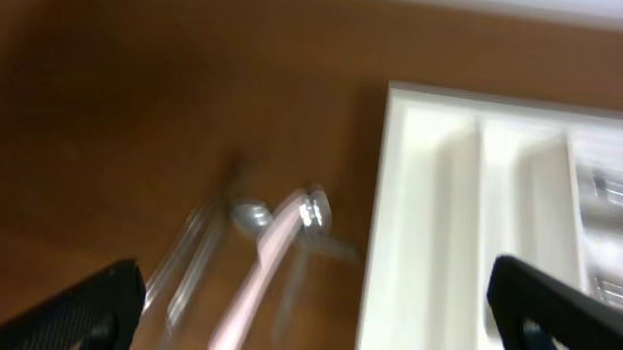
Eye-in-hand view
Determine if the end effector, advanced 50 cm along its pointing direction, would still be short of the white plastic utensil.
nope
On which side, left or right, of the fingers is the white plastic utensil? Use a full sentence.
The white plastic utensil is positioned to the gripper's left.
